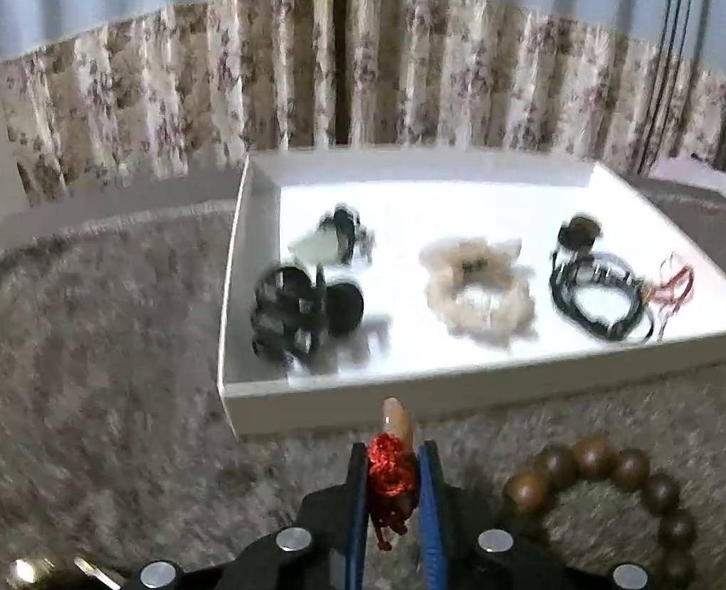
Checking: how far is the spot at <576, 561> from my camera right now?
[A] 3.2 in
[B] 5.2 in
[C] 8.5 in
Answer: B
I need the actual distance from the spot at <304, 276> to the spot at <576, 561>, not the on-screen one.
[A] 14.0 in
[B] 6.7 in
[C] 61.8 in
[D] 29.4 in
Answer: B
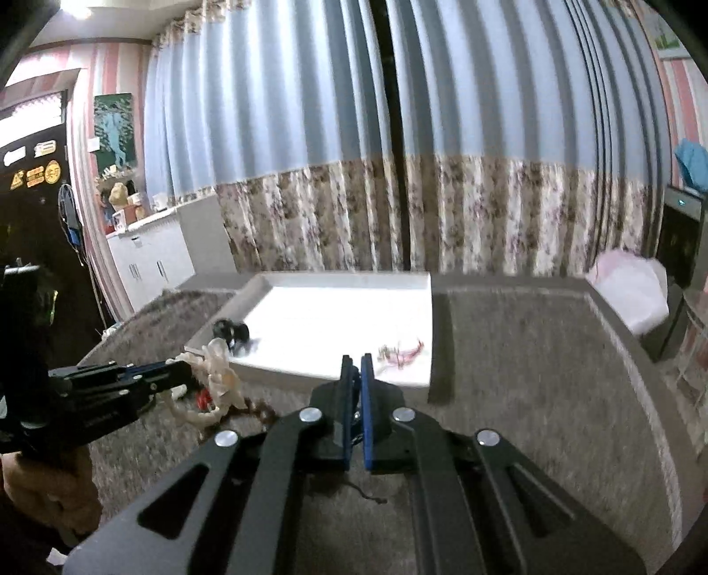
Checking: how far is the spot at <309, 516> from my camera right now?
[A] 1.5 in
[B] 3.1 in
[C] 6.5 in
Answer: C
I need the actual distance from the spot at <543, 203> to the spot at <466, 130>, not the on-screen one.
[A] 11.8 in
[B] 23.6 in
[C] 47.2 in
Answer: B
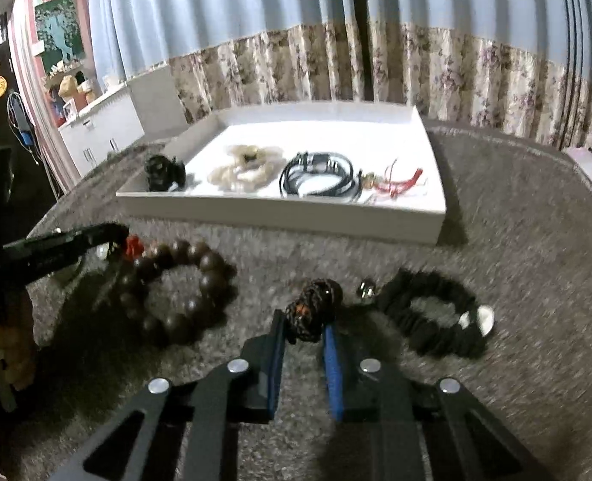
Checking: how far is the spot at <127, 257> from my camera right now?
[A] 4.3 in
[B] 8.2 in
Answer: B
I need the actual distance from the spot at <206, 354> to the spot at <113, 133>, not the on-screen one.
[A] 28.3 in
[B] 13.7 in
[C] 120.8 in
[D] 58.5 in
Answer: D
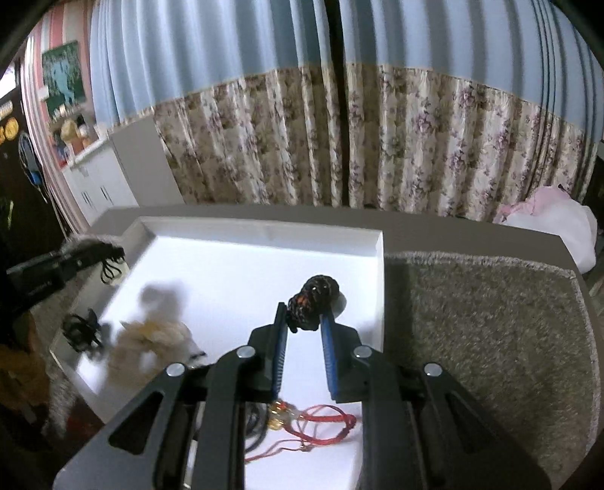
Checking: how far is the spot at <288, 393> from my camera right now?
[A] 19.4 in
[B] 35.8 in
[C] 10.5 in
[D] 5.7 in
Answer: D
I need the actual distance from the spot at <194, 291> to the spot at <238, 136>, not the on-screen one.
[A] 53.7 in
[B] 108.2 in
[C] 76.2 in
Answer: A
